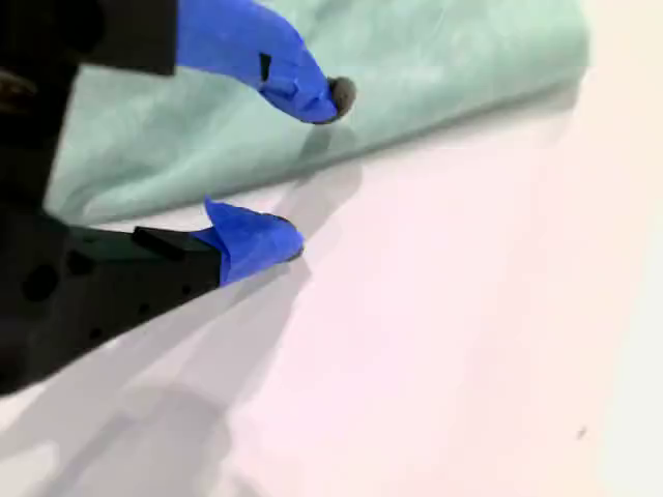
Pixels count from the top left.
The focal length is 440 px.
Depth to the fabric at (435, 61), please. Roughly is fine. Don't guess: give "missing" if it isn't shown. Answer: I'd say 0.16 metres.
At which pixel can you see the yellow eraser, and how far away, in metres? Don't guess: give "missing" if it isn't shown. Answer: missing
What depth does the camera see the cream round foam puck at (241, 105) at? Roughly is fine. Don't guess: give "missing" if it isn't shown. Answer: missing
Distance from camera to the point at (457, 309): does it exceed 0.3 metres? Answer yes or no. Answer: No
